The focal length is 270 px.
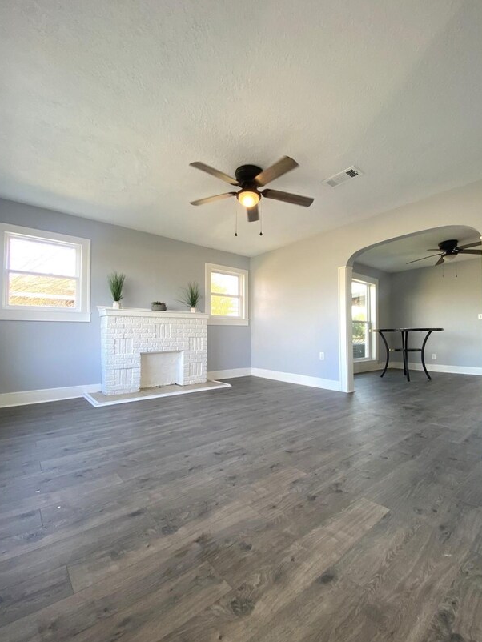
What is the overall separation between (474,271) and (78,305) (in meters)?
7.67

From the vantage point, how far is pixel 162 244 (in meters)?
4.74

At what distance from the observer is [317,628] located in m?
0.78

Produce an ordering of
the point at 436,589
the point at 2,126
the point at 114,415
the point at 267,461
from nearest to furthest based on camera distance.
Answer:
the point at 436,589
the point at 267,461
the point at 2,126
the point at 114,415

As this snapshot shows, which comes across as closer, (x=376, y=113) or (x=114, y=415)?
(x=376, y=113)

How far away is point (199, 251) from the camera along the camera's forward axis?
5.20 metres

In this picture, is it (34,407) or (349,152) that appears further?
(34,407)

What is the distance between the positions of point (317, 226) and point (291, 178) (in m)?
1.41

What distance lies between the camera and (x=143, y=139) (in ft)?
7.80

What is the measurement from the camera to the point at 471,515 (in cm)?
128

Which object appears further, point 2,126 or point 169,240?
point 169,240

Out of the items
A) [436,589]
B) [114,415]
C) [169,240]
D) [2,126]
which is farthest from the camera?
[169,240]

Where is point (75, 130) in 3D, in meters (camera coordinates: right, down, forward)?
(-1.35, -1.56, 2.29)

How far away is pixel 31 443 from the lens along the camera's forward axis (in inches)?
88.1

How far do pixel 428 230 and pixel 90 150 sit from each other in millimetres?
3775

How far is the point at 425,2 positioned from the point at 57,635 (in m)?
3.03

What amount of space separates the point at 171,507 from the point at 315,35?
2.71 metres

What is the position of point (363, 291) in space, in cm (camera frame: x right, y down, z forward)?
(300, -70, 654)

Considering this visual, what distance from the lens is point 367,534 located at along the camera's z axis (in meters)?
1.17

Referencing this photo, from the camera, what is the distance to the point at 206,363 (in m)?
5.08

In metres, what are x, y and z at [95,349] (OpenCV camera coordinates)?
(-2.15, 0.43, 4.04)

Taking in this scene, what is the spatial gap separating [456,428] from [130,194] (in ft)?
14.1

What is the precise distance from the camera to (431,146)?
2.39 m
